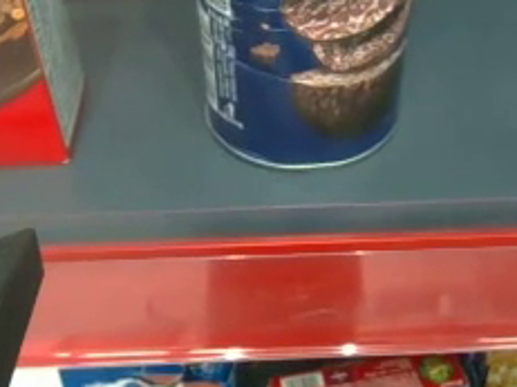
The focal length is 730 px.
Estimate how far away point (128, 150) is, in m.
0.24
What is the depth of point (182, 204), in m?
0.22
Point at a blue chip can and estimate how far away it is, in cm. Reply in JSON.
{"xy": [303, 16], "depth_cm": 19.6}
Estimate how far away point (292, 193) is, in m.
0.22
